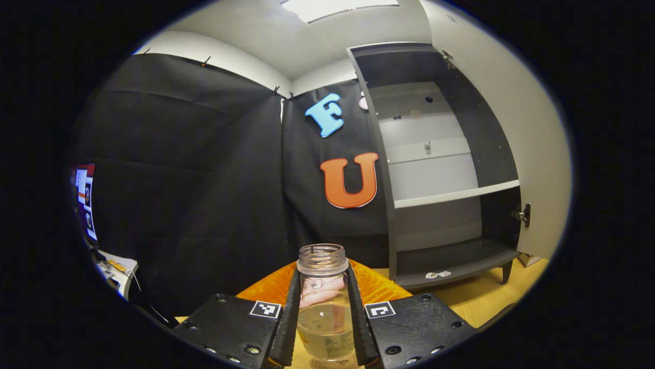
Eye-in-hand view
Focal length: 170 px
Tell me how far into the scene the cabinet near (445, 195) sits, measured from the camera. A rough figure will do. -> Around 0.28m
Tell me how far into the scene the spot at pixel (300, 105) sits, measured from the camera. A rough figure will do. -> Around 1.20m
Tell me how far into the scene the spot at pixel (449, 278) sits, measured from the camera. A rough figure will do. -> Around 0.24m
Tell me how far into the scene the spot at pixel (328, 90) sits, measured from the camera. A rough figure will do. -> Around 1.15m
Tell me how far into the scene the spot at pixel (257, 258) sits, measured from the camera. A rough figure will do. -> Around 0.81m
